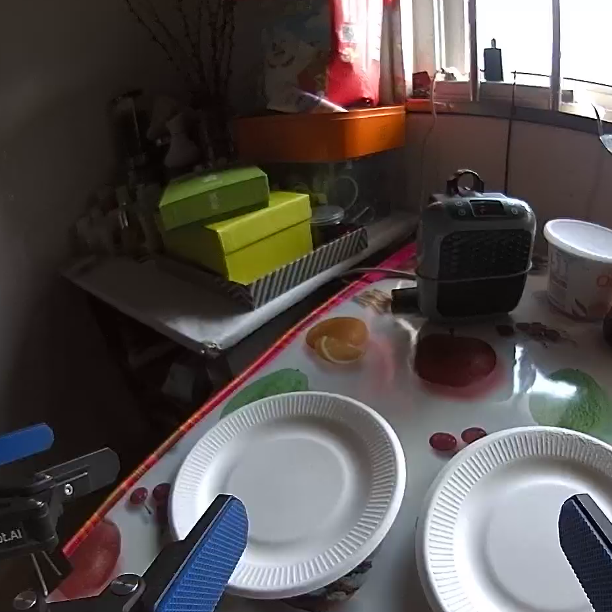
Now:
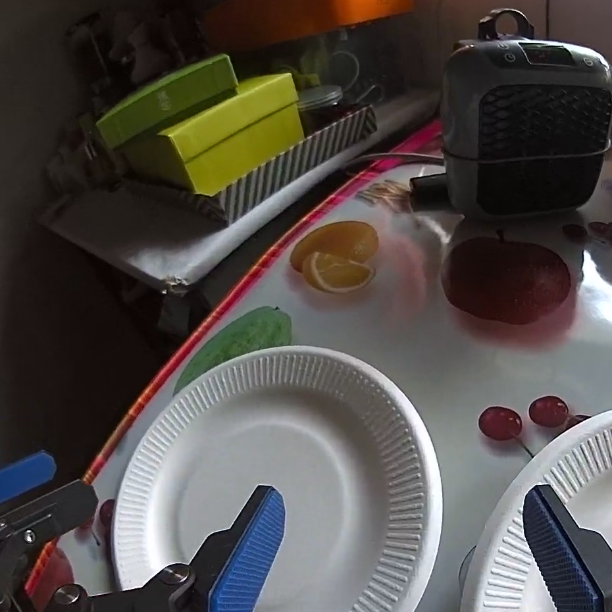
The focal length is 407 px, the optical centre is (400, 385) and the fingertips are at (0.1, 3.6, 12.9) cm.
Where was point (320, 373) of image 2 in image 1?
[331, 408]
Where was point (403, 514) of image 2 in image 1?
[381, 485]
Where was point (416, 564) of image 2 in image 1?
[385, 515]
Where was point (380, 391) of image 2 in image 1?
[372, 420]
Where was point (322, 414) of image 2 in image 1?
[332, 432]
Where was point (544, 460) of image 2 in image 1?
[462, 456]
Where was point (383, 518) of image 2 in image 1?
[368, 492]
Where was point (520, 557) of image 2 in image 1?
[448, 514]
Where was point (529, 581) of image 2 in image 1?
[457, 528]
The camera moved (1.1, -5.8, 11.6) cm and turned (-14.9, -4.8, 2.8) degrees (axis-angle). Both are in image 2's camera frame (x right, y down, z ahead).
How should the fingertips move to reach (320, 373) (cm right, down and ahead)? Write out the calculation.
In image 1: (331, 408)
Lens distortion: small
With the camera's turn undone = (331, 408) rotated by (14.9, 4.8, -2.8) degrees = (363, 304)
Disparity in y = 304 - 373 = -69 px
Pixels from centre = 304 - 385 = -81 px
Depth = (focal length * move down - pixels from centre * move ahead) / disparity = (407 * (-5.8) - (-81) * 11.6) / (-69) = (-2360.6 - (-939.6)) / (-69) = -1421 / (-69) = 20.6 cm
Right of the camera = (x - centre x) * depth / focal length = (320 - 400) * 20.6 / 407 = -4.0 cm
Down from the camera = (y - centre y) * depth / focal length = (373 - 385) * 20.6 / 407 = -0.6 cm
From the fingertips = (right, down, depth) - fingertips = (-4.0, -0.6, 20.6) - (0.1, 3.6, 12.9) = (-4.1, -4.2, 7.7) cm
Between the fingers? no
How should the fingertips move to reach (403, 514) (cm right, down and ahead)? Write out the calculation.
In image 1: (381, 485)
Lens distortion: small
With the camera's turn undone = (381, 485) rotated by (14.9, 4.8, -2.8) degrees = (418, 377)
Disparity in y = 377 - 514 = -137 px
Pixels from centre = 377 - 385 = -8 px
Depth = (focal length * move down - pixels from centre * move ahead) / disparity = (407 * (-5.8) - (-8) * 11.6) / (-137) = (-2360.6 - (-92.8)) / (-137) = -2267.8 / (-137) = 16.6 cm
Right of the camera ~ 0.1 cm
Down from the camera ~ 5.5 cm
From the fingertips = (right, down, depth) - fingertips = (0.1, 5.5, 16.6) - (0.1, 3.6, 12.9) = (0.0, 1.9, 3.7) cm
Between the fingers? no
